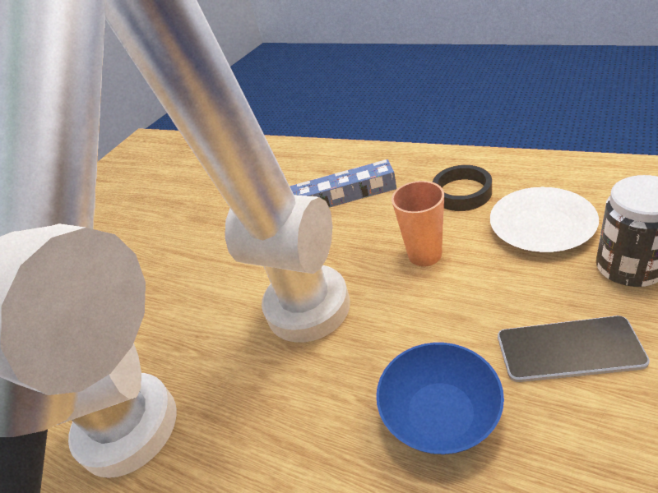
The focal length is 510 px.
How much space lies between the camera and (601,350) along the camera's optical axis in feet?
1.887

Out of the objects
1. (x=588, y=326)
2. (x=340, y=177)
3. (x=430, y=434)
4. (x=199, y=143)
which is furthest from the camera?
(x=340, y=177)

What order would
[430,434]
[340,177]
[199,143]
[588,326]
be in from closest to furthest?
[199,143] < [430,434] < [588,326] < [340,177]

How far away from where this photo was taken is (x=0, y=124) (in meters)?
0.275

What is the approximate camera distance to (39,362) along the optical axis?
261mm

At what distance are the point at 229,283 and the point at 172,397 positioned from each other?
207mm

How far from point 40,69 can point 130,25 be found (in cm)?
12.4

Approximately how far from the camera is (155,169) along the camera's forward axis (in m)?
1.141

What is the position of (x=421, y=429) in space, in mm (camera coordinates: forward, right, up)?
(557, 101, -199)

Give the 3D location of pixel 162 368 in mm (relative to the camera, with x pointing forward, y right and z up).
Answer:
(706, -230, -169)

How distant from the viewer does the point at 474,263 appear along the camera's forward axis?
0.726m

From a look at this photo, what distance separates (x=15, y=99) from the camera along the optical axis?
0.277m

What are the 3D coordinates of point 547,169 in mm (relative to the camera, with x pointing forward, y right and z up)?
(845, 361, 127)

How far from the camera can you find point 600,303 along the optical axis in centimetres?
63.1

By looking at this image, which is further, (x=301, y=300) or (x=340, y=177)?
(x=340, y=177)

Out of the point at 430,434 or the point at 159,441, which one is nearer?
the point at 430,434

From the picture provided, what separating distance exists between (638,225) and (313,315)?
15.66 inches

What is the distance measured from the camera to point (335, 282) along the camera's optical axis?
70.8 cm

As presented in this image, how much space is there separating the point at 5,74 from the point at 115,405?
0.405 m

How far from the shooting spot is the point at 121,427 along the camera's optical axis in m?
0.586

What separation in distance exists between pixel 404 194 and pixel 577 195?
26.6 cm

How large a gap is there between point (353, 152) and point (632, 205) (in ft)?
1.797
